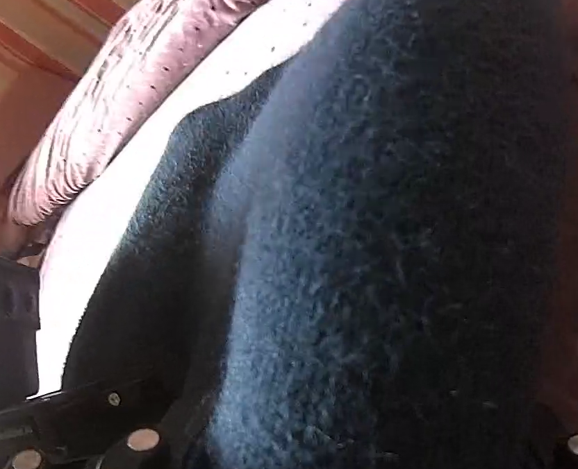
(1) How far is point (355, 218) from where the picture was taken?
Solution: Roughly 8.4 cm.
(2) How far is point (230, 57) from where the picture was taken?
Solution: Roughly 59.1 cm.
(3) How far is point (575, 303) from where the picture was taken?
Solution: Roughly 11.6 cm.
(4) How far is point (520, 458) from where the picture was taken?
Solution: Roughly 7.3 cm.
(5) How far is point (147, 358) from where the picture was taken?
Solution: Roughly 16.9 cm.
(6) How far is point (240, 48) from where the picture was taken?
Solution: Roughly 57.2 cm.
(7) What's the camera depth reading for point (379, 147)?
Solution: It's about 8.7 cm away.
